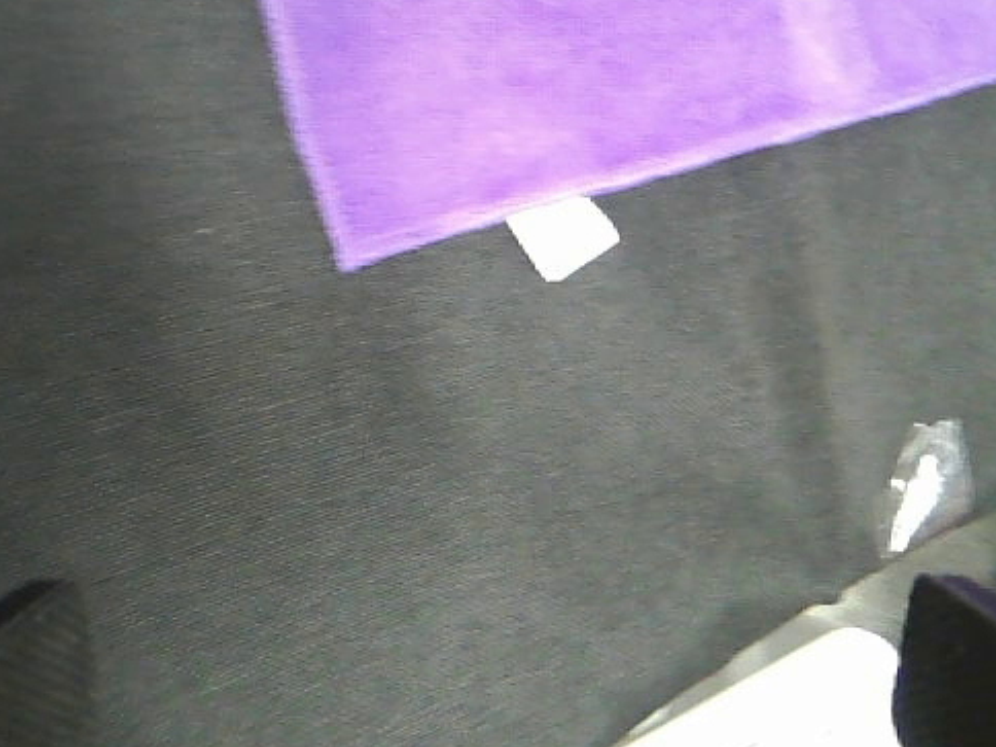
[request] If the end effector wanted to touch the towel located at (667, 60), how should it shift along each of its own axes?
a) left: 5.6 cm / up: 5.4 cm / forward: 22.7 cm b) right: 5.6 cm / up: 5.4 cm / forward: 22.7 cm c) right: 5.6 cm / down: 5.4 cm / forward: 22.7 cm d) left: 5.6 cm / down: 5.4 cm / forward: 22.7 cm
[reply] b)
